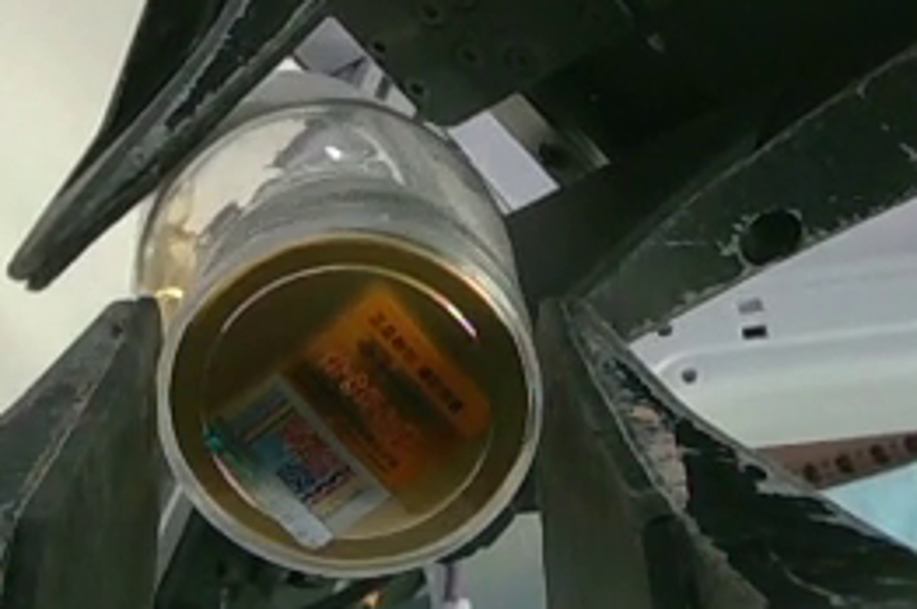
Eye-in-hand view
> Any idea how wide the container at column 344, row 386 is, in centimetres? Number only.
3.5
